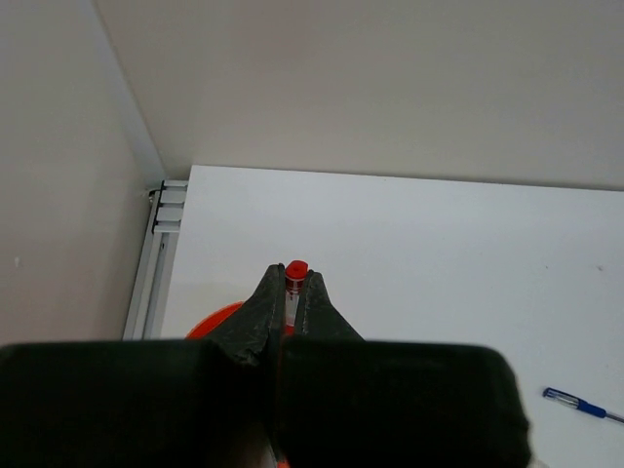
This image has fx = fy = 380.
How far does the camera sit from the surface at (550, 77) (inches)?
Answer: Its depth is about 17 inches.
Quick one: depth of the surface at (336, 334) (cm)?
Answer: About 8 centimetres.
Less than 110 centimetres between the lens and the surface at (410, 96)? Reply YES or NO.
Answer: YES
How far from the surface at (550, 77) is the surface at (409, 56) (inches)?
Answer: It's about 7 inches.
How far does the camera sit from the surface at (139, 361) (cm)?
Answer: Looks like 3 centimetres.
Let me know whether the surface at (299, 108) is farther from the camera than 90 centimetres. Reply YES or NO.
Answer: NO
